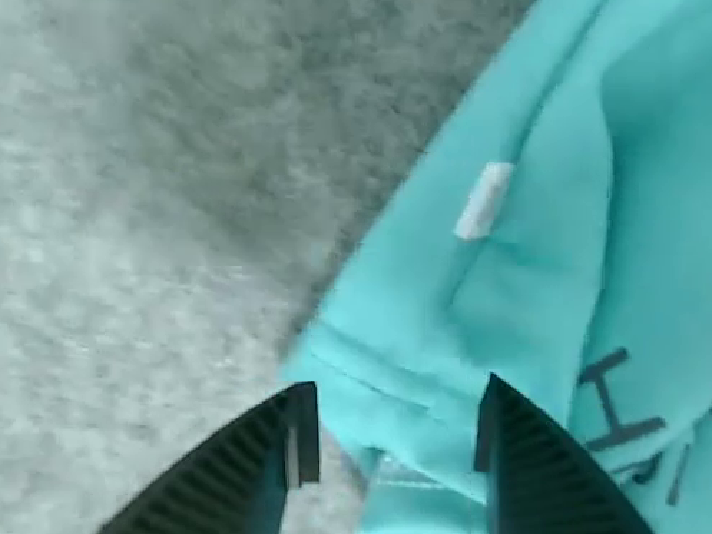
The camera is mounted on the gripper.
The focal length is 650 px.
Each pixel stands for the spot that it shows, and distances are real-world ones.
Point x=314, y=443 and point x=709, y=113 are 0.095 m apart.
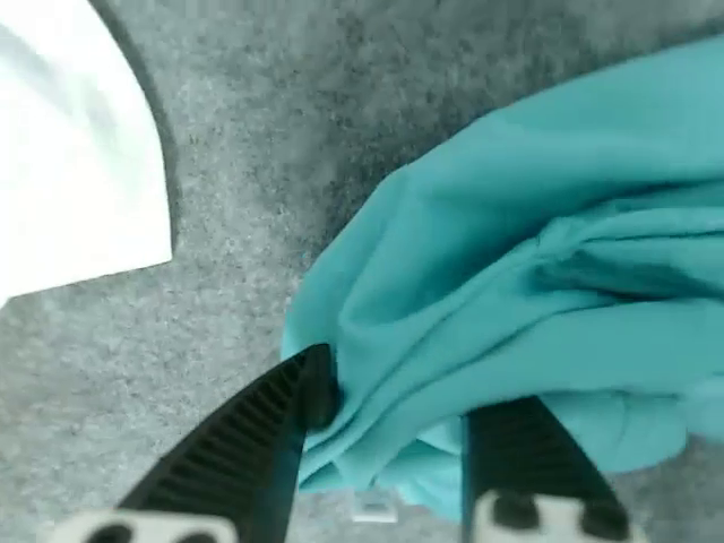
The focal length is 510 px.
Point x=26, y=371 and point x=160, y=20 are 0.125 m apart.
